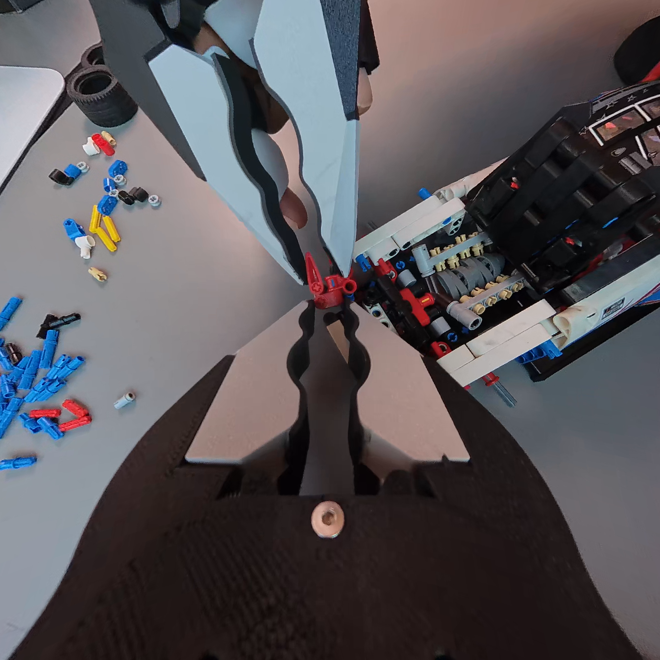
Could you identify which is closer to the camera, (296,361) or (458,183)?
(296,361)

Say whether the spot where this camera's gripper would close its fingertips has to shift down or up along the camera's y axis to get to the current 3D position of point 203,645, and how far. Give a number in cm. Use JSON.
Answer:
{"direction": "down", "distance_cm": 5.7}

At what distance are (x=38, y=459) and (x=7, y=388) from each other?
4.7 cm

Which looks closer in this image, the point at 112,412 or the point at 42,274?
the point at 112,412

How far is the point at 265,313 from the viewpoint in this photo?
0.18 metres

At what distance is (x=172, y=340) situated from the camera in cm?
17.5

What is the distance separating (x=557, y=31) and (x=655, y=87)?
20.9 centimetres

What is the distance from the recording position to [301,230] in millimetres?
196

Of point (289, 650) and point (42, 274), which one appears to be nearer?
point (289, 650)

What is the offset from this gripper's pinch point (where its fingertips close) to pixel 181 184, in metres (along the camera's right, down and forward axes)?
(-0.115, -0.099, 0.062)

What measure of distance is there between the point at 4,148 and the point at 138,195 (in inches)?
5.49

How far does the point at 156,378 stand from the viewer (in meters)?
0.17

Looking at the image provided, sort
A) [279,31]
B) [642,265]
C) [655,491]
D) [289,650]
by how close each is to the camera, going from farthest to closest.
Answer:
[655,491], [642,265], [279,31], [289,650]

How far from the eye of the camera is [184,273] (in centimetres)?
19.0

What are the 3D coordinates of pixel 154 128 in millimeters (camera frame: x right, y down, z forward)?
(-149, -171, 235)

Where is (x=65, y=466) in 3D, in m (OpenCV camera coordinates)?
(-0.146, 0.076, 0.153)

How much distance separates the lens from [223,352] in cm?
17.1

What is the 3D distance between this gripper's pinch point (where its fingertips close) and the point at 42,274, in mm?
206

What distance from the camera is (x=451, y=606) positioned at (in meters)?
0.04

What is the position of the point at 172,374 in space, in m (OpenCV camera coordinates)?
(-0.095, 0.027, 0.168)

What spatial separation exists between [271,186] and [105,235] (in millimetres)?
153

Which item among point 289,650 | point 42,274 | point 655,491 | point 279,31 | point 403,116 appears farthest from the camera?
point 403,116

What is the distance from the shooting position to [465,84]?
0.24 meters

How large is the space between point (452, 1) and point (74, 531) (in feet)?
1.69

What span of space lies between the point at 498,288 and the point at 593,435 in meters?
0.10

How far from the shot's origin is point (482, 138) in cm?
21.7

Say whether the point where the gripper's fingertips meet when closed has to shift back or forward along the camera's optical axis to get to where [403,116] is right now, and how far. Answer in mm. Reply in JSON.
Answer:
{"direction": "forward", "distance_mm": 76}
